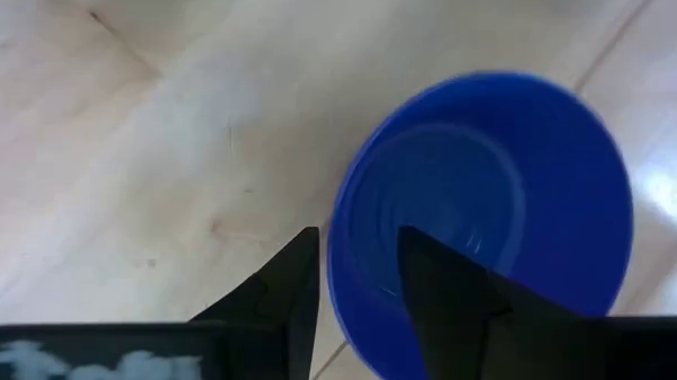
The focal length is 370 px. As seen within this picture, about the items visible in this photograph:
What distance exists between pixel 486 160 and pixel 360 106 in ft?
0.208

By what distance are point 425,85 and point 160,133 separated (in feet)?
0.373

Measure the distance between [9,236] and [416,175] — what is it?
0.164 meters

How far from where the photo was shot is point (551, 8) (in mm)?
172

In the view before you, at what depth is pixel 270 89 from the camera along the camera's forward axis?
0.489 feet

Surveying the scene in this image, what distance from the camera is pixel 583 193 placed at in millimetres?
156

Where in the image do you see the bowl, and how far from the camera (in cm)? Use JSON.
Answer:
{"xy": [447, 186], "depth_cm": 16.8}

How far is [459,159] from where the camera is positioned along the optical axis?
0.166 meters

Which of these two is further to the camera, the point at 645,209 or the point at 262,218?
the point at 645,209

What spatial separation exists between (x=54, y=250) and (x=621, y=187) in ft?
0.739

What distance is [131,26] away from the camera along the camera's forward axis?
13.5cm

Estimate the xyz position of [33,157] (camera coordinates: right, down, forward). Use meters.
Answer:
(-0.114, -0.012, 0.134)

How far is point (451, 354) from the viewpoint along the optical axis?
74mm

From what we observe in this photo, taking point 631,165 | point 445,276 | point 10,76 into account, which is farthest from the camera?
point 631,165

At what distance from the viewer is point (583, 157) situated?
0.495 ft

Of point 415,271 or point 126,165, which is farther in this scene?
point 126,165

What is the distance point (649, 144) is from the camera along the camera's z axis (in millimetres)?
196

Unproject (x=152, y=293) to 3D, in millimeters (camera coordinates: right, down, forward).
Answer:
(-77, 43, 150)
